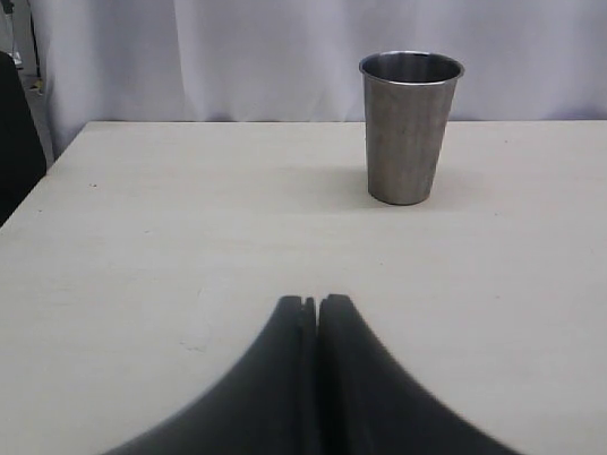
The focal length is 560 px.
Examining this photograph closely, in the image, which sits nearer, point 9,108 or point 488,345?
point 488,345

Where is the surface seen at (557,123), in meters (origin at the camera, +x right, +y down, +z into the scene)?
(0.309, -0.126, 0.670)

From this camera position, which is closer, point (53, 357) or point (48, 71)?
point (53, 357)

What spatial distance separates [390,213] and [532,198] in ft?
0.457

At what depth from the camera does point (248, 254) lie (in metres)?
0.455

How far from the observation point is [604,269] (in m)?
0.428

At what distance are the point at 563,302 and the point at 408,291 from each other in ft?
0.359

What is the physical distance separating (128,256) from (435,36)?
41.4cm

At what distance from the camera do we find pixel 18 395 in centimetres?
34.2

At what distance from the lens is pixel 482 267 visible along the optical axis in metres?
0.434

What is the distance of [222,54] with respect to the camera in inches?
25.10

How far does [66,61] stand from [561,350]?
58.6cm

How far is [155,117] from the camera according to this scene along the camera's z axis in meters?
0.685

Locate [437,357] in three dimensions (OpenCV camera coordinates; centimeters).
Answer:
(8.6, 8.3, 35.7)

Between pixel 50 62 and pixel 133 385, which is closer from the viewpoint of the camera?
pixel 133 385

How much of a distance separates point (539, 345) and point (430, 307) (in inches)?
2.92

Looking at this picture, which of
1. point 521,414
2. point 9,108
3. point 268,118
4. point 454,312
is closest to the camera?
point 521,414

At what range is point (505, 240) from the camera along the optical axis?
0.465 meters

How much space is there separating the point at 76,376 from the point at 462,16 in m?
0.525

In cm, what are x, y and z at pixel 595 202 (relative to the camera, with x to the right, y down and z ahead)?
(27.2, -2.4, 51.5)

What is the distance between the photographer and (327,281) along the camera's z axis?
1.390 feet

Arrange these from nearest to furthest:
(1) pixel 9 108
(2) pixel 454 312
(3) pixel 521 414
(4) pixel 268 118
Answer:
(3) pixel 521 414
(2) pixel 454 312
(1) pixel 9 108
(4) pixel 268 118

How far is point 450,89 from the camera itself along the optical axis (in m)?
0.450
